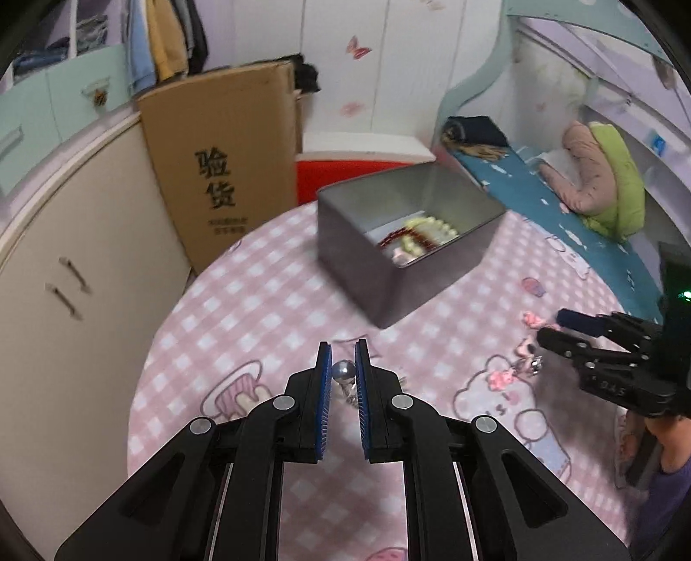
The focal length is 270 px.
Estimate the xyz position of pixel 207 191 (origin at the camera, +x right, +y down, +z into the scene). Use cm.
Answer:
(-44.5, -29.2, 75.4)

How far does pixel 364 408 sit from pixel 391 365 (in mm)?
107

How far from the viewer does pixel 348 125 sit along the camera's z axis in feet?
4.26

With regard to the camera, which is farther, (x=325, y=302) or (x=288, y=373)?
(x=325, y=302)

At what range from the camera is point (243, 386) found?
16.0 centimetres

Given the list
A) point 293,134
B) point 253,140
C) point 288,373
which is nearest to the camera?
point 288,373

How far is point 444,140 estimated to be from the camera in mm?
1247

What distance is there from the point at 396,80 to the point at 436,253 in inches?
55.87

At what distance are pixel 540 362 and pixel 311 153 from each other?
1.17 metres

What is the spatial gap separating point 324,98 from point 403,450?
4.885 feet

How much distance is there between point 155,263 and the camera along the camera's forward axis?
0.73 m

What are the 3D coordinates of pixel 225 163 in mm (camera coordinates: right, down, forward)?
(-356, -353, 692)

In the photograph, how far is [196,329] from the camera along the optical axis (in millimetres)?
183

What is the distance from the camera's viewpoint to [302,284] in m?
0.22

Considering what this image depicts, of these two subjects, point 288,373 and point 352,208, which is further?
point 352,208

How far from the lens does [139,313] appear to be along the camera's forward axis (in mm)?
630

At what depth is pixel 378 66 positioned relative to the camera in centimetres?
104.0

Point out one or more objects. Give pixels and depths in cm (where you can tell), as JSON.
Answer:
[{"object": "cream cabinet", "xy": [63, 276]}, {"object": "tall cardboard box", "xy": [224, 159], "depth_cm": 68.1}]
